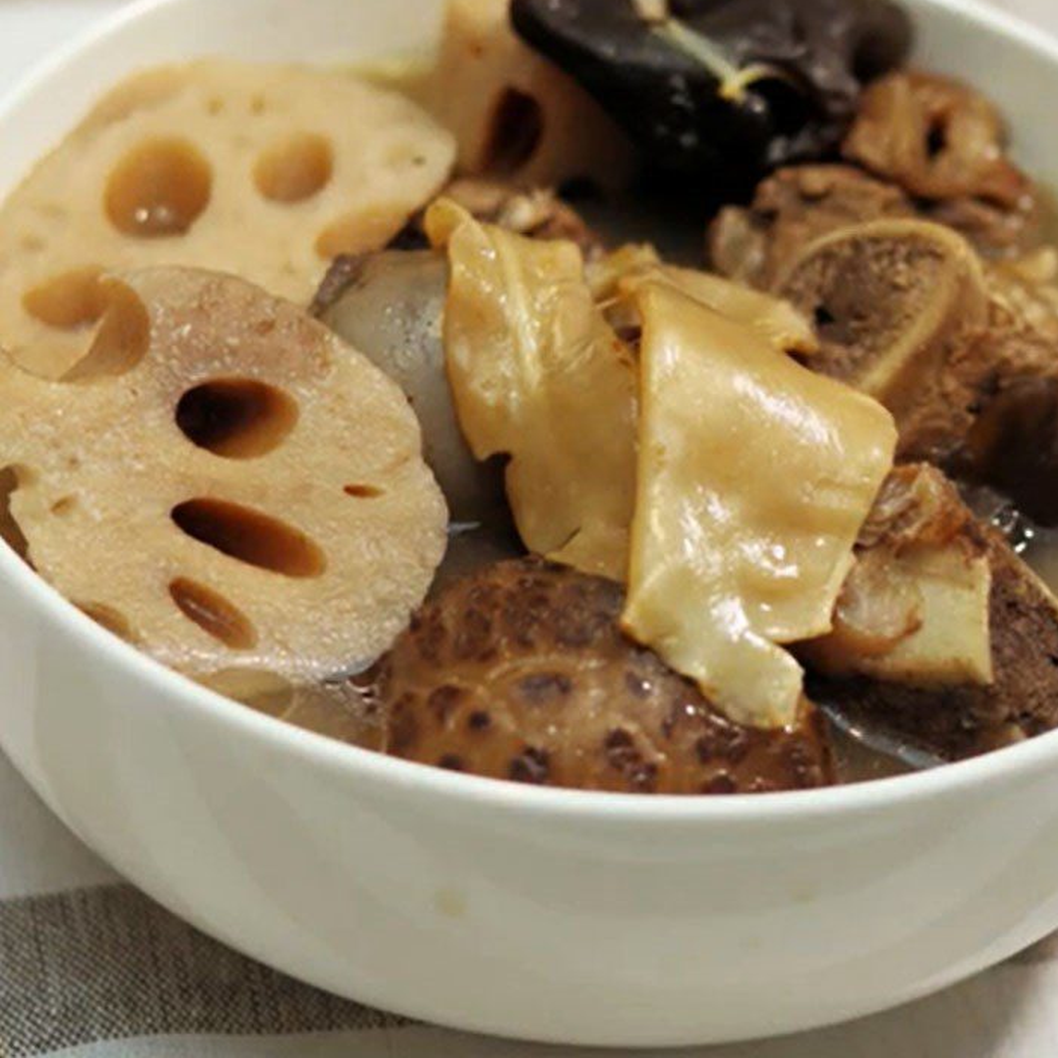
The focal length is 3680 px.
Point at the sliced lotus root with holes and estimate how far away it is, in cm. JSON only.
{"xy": [516, 98], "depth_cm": 53.4}
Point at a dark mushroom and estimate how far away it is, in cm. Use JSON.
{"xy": [569, 696], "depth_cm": 41.7}
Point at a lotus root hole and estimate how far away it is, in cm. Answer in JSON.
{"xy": [249, 536], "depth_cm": 45.3}
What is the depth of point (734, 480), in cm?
43.9
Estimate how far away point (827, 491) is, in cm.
43.9
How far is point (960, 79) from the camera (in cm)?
56.4
